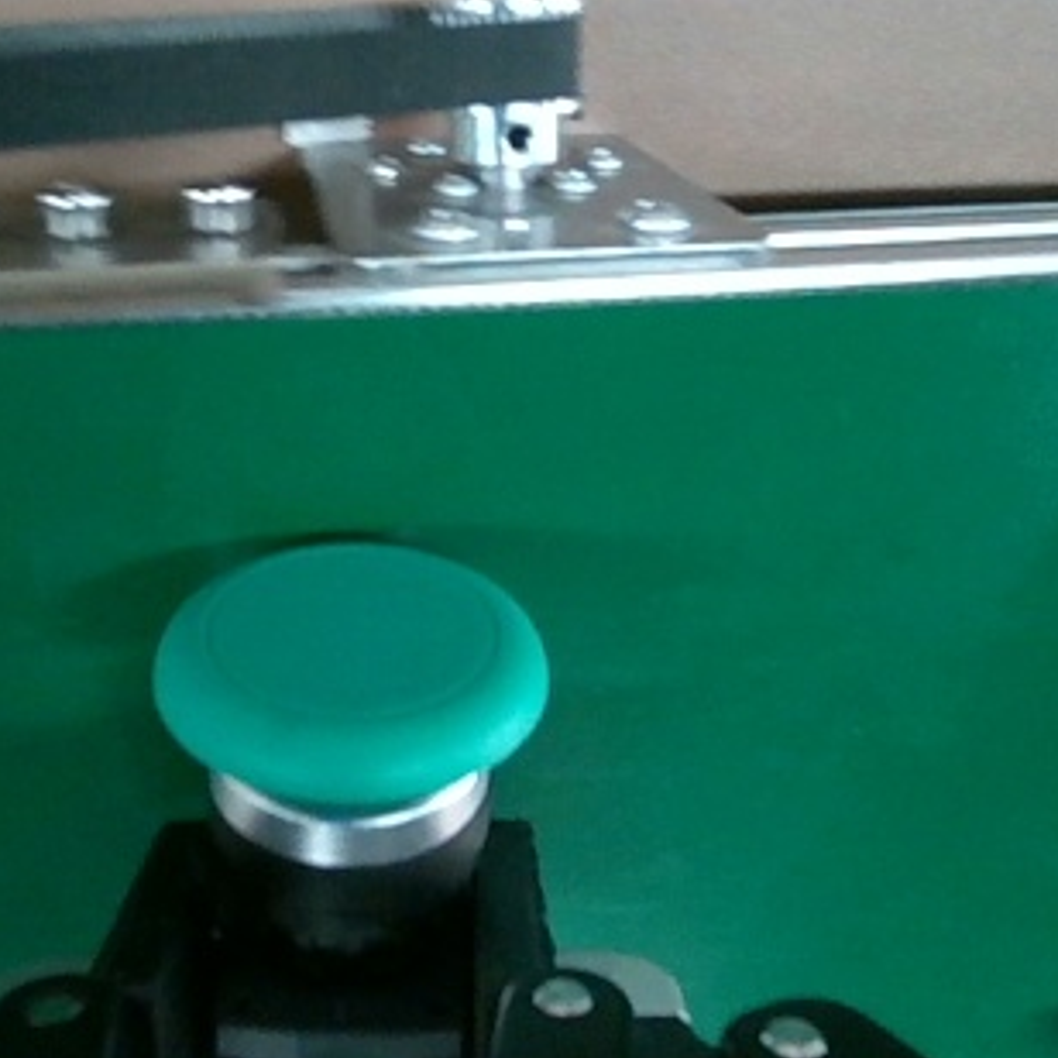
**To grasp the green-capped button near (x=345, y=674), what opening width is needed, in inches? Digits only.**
1.5

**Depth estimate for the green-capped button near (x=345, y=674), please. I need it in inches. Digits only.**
5.2

